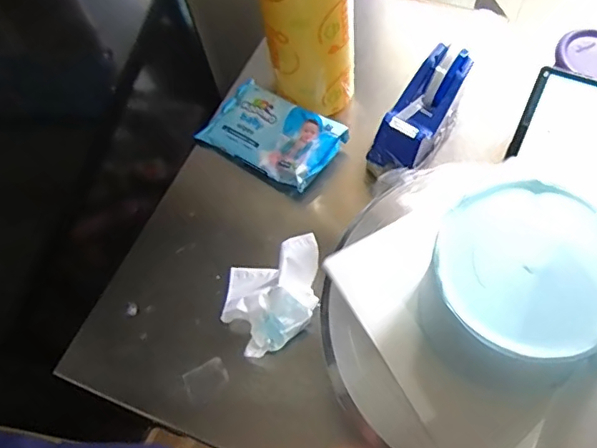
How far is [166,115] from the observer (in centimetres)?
123.0

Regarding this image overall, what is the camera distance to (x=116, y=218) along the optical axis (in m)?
1.136

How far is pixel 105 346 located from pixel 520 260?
45.3cm

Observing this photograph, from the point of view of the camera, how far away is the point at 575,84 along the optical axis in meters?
0.552

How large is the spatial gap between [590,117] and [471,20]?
0.603m

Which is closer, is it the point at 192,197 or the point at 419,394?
the point at 419,394

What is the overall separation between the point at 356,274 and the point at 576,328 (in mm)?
190

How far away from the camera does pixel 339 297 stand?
46.1 cm

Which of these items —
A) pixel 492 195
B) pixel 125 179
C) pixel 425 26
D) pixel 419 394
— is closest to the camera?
pixel 492 195

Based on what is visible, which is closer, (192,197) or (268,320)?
(268,320)

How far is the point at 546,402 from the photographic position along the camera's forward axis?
15.47 inches

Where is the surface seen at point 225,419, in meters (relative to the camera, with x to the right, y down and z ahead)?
(-0.075, 0.202, 0.558)

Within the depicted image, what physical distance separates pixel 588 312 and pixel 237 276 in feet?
1.279

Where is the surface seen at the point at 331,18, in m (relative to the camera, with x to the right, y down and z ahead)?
(0.036, -0.223, 0.579)

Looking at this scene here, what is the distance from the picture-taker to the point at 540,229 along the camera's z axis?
0.358 metres

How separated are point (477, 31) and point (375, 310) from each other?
31.67 inches

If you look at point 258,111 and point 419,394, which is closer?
point 419,394

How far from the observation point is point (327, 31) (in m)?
0.591

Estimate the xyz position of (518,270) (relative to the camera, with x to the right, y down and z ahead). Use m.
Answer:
(0.147, 0.031, 0.348)

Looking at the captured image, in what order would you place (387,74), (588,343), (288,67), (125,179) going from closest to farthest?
1. (588,343)
2. (288,67)
3. (387,74)
4. (125,179)

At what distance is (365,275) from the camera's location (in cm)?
46.8

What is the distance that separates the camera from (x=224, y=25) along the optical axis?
43.22 inches

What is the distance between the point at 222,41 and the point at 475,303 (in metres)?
0.944
